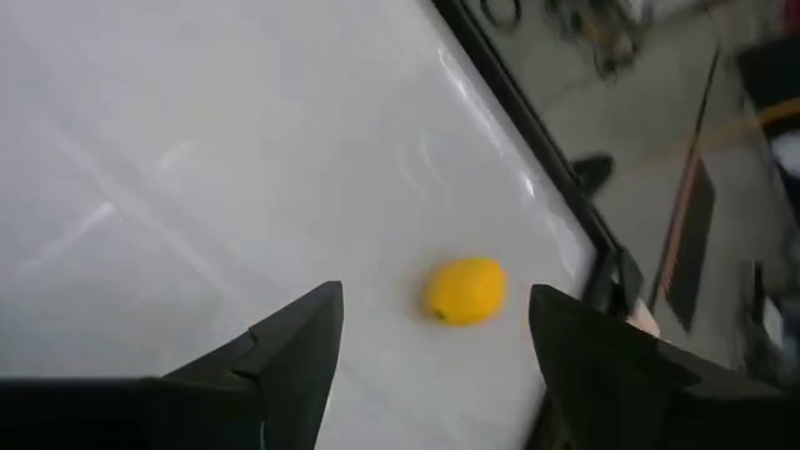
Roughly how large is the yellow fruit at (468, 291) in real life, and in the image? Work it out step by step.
Real span ≈ 6.1 cm
Endpoints: (426, 291), (505, 291)
Span in the image = 505 − 426 = 79 px
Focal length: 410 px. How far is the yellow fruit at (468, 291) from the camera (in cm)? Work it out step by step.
Depth = focal length × real span ÷ span in the image = 410 × 6.1 ÷ 79 = 31.7 cm
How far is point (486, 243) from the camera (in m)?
0.375
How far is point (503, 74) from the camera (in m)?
0.402
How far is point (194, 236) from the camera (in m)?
0.227
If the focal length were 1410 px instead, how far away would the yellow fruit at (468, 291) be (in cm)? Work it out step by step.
Depth = focal length × real span ÷ span in the image = 1410 × 6.1 ÷ 79 = 108.9 cm
